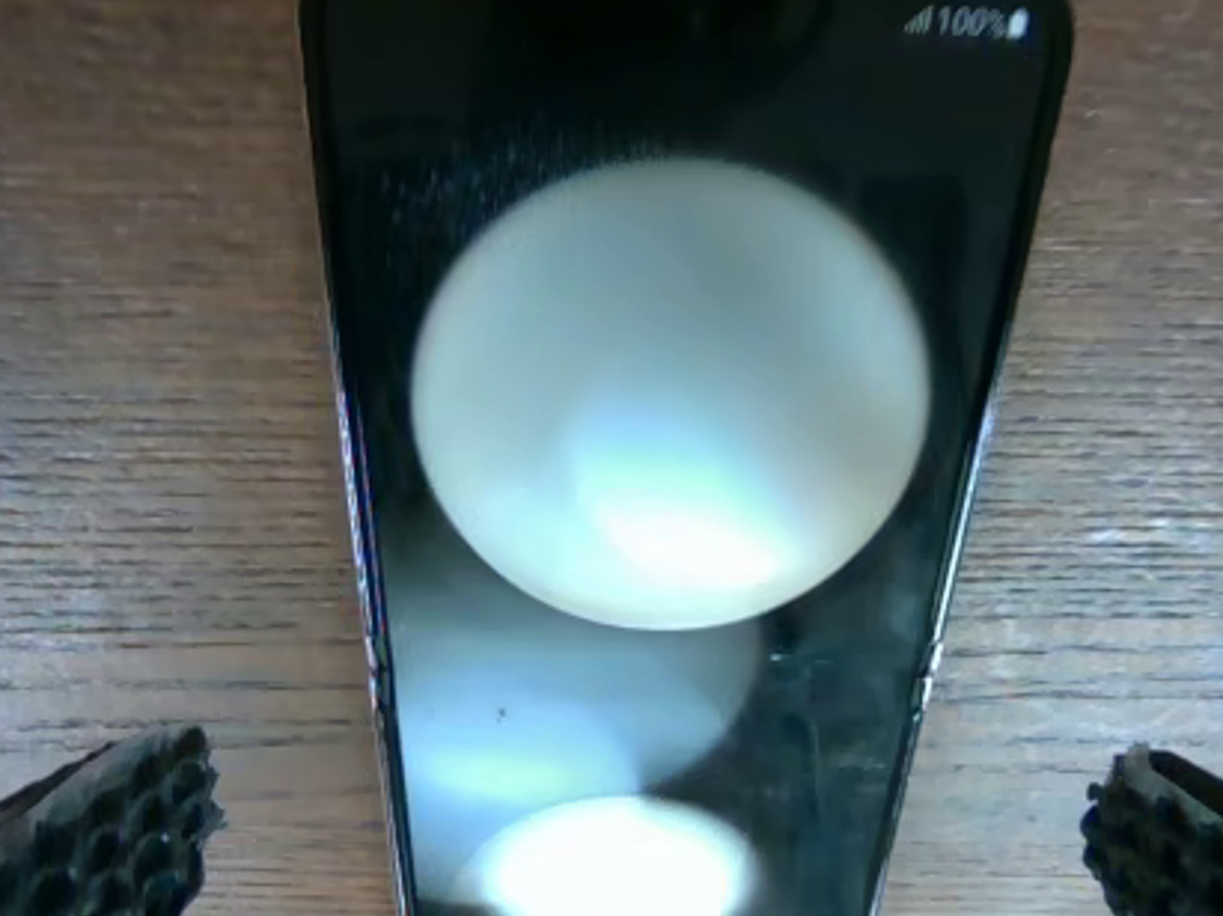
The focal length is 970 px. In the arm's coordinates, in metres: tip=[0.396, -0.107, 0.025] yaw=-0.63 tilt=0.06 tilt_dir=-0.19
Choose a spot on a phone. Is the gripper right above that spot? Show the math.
Phone: at (682, 135)
Where the gripper would land: (656, 639)
Gap right in the picture ≈ 0.003 m
Gap up in the picture ≈ 0.059 m
Picture right, in the arm's axes = (cos(yaw), sin(yaw)) = (cos(-0.63), sin(-0.63)) = (0.808, -0.589)
Picture up, in the arm's axes = (-sin(yaw), cos(yaw)) = (0.589, 0.808)
Move = gap right · picture right + gap up · picture up = 0.003 · (0.808, -0.589) + 0.059 · (0.589, 0.808) = (0.037, 0.046) m
Target = tip + move = (0.396, -0.107) + (0.037, 0.046) = (0.433, -0.061) m
Length of the move = √(0.037² + 0.046²) = 0.059 m
Lined up (within 0.02 m)? 0.059 ≥ 0.02, so no
